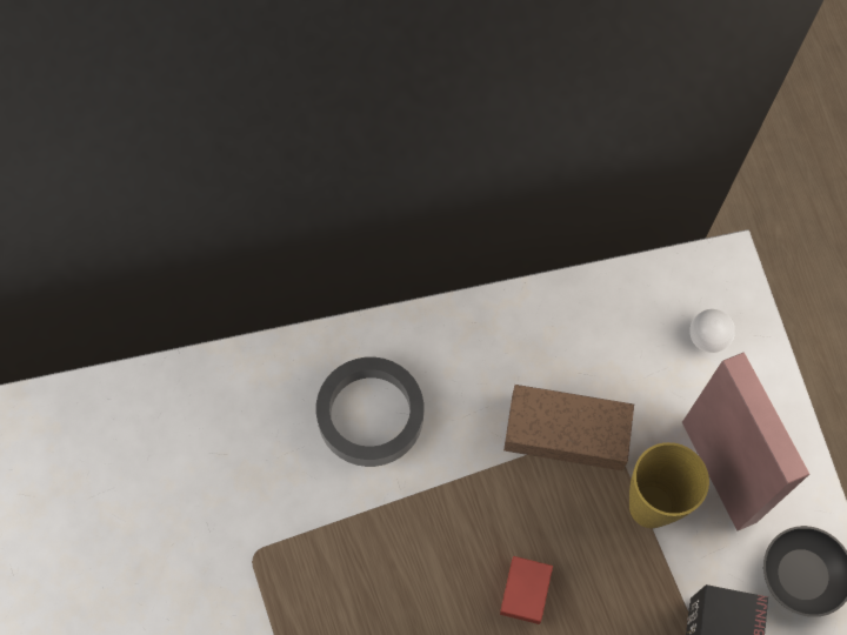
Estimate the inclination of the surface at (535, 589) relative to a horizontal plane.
0 deg
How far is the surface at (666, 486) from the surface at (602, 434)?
7.6 cm
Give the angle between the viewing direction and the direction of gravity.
22 deg
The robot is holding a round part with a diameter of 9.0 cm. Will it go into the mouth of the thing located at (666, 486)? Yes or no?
No
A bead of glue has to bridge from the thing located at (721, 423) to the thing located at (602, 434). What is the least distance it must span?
5.1 cm
